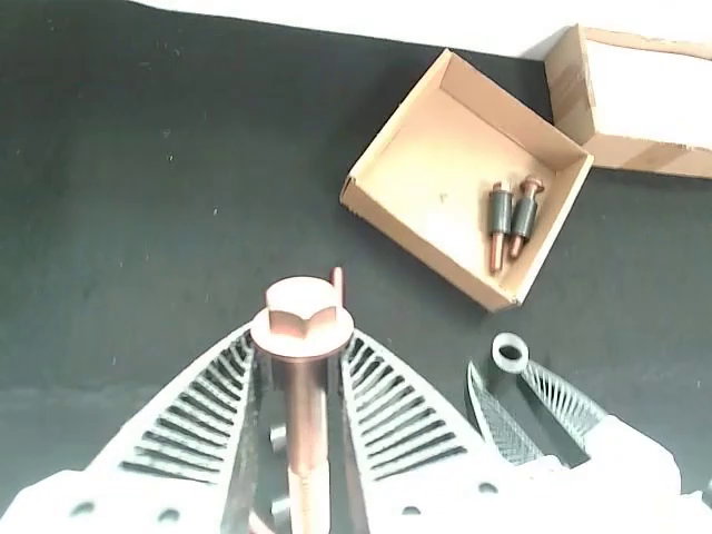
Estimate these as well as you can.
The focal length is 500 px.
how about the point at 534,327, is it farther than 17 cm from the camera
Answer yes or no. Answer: Yes
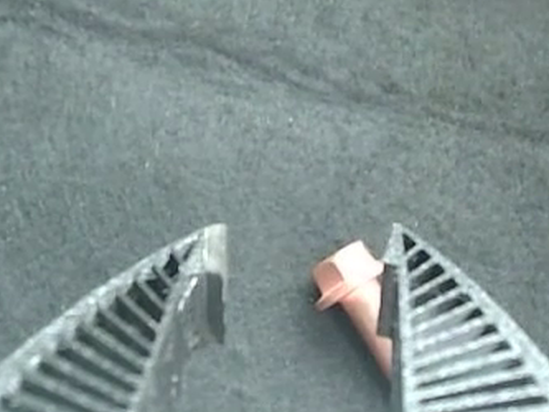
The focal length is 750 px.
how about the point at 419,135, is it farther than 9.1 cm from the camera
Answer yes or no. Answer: Yes
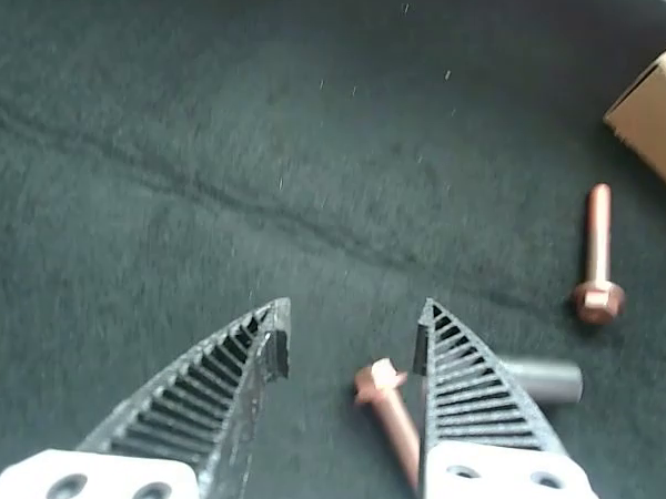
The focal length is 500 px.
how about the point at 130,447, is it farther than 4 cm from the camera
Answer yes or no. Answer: Yes
